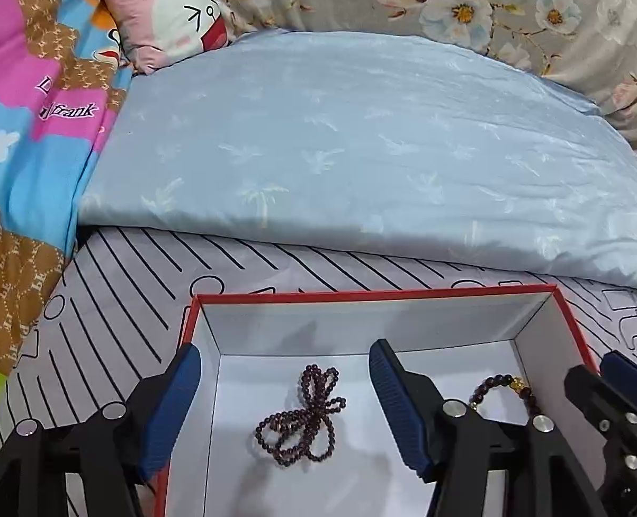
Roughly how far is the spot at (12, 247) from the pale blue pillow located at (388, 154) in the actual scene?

That's roughly 403 mm.

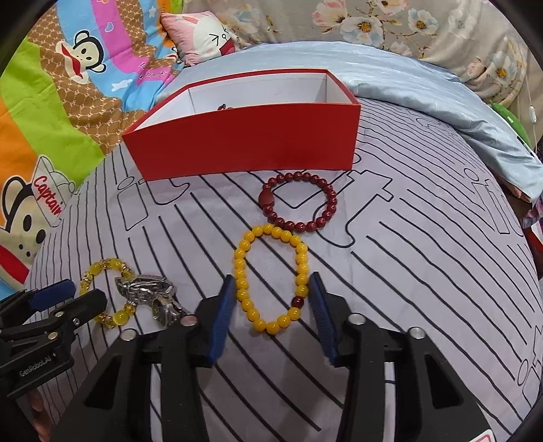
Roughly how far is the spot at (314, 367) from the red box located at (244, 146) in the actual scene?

That's roughly 171 mm.

